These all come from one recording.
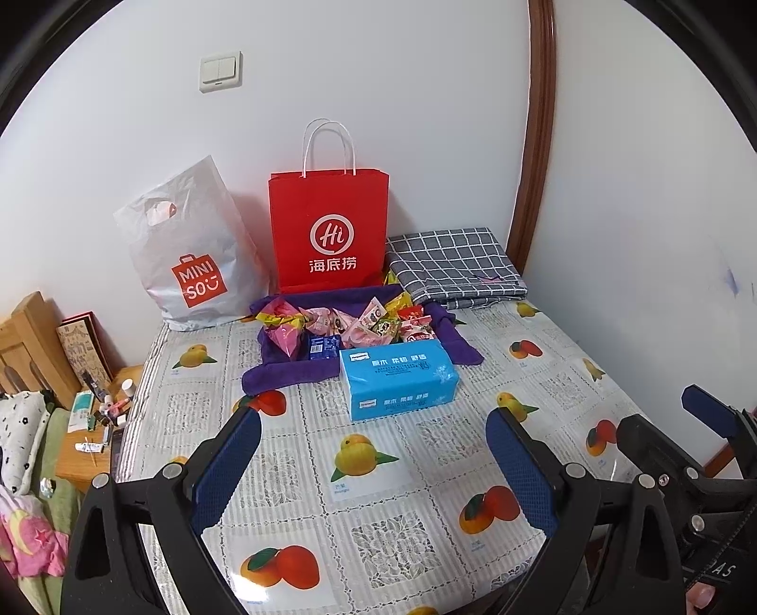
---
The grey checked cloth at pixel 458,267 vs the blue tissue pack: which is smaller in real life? the blue tissue pack
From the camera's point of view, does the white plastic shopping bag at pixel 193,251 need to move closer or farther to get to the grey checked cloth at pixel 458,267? farther
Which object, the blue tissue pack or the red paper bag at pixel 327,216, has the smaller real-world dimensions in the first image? the blue tissue pack
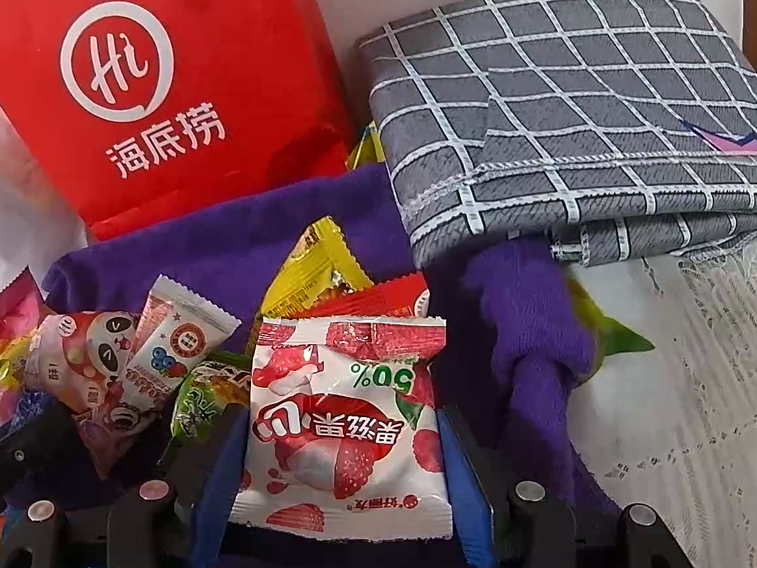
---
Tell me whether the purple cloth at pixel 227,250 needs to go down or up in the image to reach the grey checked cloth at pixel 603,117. up
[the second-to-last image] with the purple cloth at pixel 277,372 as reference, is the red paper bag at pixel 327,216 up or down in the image up
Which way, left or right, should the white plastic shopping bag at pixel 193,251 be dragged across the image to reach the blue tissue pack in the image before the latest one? right
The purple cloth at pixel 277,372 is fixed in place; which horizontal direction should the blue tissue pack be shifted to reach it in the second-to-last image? left
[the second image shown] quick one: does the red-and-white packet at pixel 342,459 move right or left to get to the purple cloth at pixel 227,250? left
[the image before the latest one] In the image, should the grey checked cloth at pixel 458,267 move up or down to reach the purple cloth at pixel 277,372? down
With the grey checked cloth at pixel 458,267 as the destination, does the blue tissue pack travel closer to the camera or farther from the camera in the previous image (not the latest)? farther
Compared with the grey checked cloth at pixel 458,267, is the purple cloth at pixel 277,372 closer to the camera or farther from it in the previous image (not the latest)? closer
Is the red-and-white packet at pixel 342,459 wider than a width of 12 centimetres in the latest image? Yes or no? no
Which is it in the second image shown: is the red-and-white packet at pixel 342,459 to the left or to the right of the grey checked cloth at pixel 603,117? left
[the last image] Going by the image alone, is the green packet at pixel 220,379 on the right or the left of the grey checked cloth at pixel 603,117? left
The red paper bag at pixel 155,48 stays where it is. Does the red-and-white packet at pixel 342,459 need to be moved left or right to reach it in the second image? left
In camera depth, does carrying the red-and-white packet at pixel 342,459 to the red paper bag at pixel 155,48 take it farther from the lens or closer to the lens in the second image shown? farther
